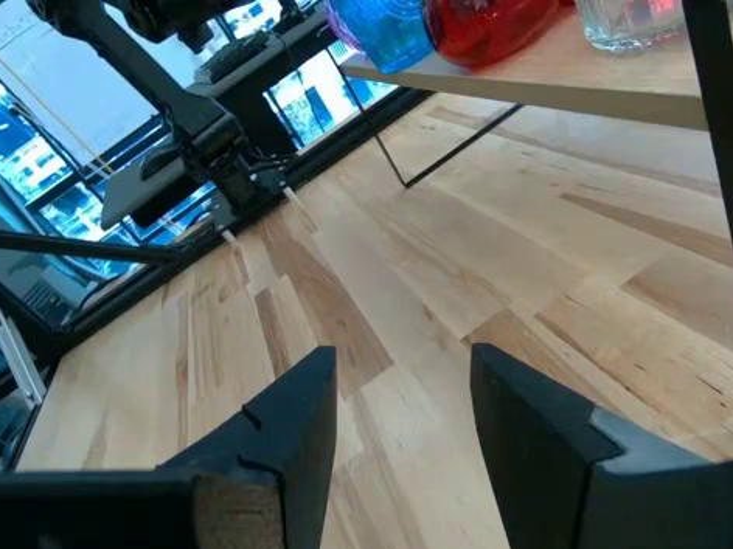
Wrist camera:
Along the gripper's pointing direction, the red vase at <480, 30> lies ahead of the fingertips by 7 in.
Pointing the fingers straight at the red vase at <480, 30> calls for a shift of 2 in to the right and 3 in up.
